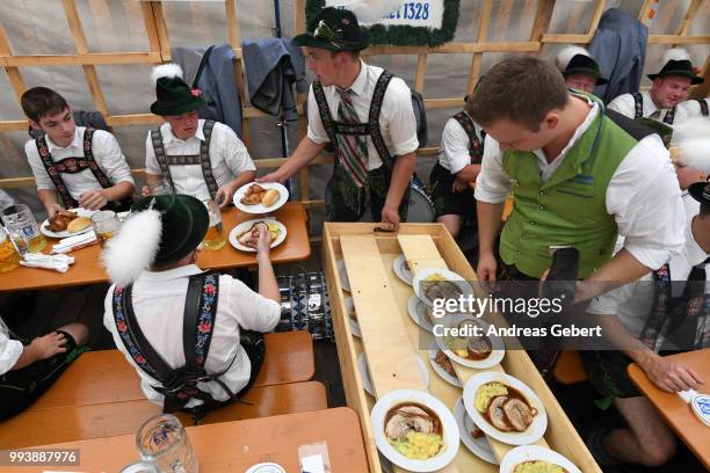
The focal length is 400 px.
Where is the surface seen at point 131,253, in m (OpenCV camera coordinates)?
(-0.65, 0.05, 1.17)

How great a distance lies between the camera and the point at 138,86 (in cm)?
286

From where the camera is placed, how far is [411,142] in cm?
235

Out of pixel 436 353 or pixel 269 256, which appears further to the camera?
pixel 269 256

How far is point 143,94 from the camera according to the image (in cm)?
289

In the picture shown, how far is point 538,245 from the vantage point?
5.75ft

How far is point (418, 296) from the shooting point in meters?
1.77

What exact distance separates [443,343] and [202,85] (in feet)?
7.64

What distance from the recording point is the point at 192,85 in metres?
2.74

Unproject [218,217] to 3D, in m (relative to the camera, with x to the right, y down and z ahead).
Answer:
(-0.72, -0.10, 2.11)

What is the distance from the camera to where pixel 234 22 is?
2.64 meters

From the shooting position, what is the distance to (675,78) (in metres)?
3.08

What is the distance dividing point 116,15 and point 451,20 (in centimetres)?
224

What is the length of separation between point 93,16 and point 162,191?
53.6 inches

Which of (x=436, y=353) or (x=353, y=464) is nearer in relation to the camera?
(x=353, y=464)

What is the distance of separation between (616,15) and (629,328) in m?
2.57

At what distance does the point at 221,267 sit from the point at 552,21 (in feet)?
10.1

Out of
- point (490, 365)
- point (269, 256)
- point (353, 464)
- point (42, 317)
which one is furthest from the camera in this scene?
point (42, 317)

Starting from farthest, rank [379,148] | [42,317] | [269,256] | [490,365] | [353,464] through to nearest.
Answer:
[42,317]
[379,148]
[269,256]
[490,365]
[353,464]

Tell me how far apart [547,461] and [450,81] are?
2.86m

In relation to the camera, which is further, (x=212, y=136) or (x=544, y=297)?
(x=212, y=136)

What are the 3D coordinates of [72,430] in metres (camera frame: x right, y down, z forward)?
(-1.14, 0.78, 1.61)

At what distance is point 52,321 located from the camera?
297 cm
